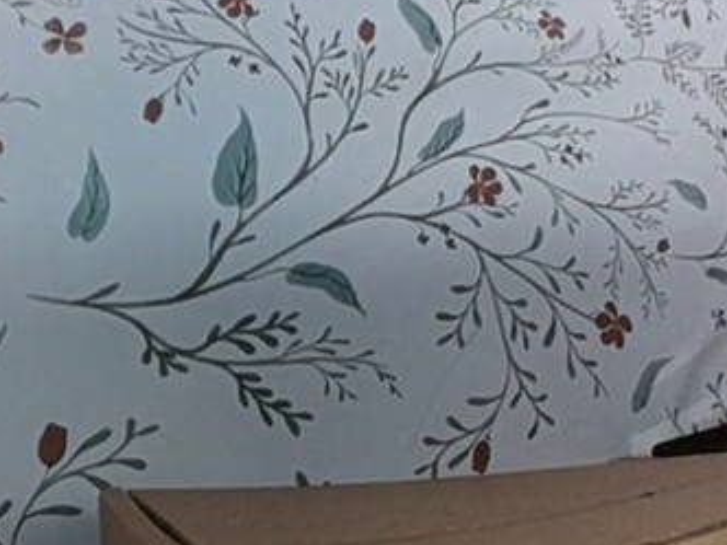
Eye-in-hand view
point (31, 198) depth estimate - 7.5 inches.
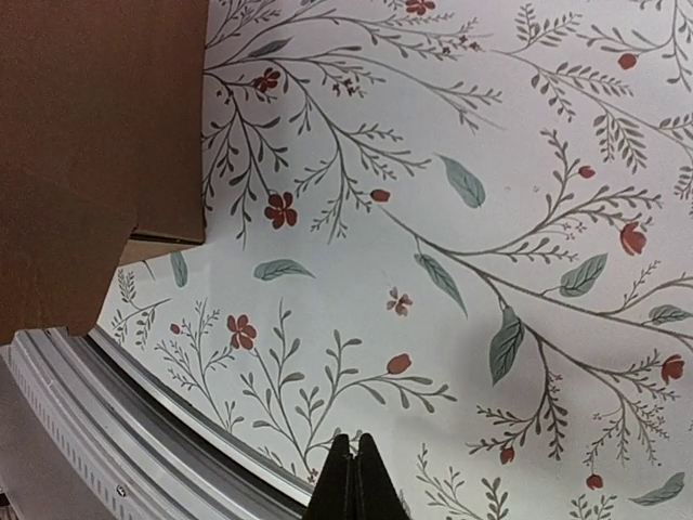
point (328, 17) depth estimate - 6.6 inches.
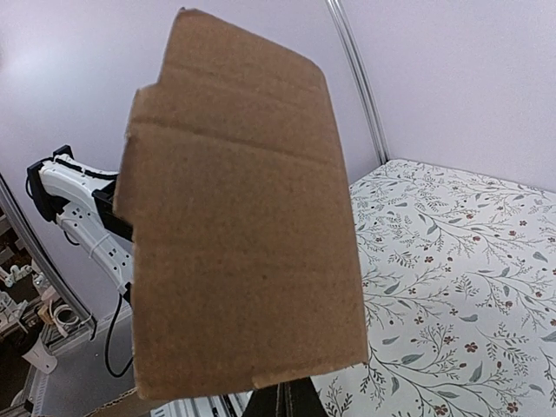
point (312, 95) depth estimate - 2.9 inches.
